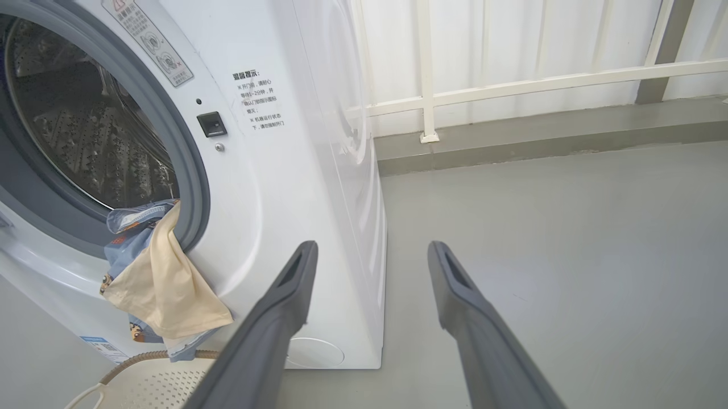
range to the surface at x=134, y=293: 33 cm
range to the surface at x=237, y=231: 33 cm
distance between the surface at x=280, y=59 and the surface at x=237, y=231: 21 cm
